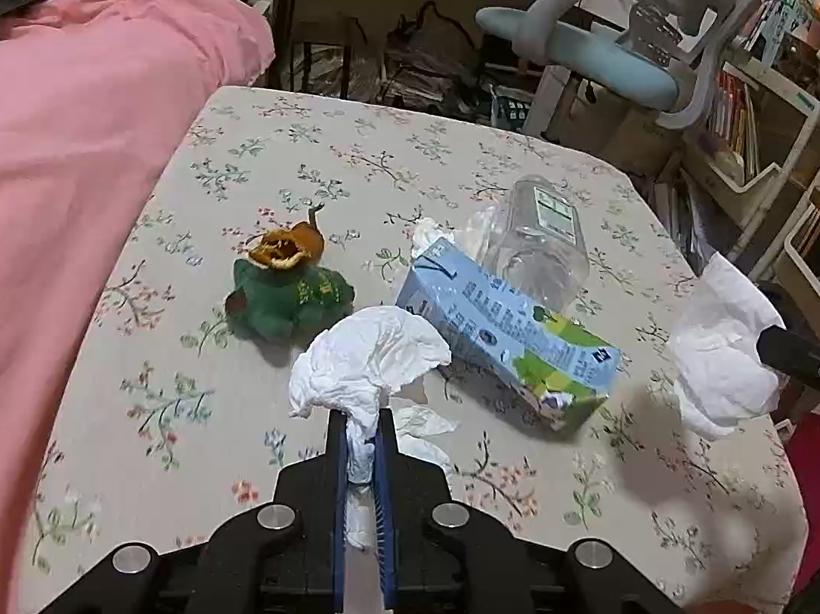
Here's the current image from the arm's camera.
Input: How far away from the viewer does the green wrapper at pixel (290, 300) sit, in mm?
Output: 229 mm
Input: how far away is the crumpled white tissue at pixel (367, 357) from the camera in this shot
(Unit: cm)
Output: 14.3 cm
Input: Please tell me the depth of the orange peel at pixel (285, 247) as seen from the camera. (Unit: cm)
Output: 24.0 cm
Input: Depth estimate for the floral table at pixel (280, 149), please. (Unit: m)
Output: 0.379 m
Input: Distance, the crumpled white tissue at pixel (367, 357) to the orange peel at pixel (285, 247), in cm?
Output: 11.5 cm
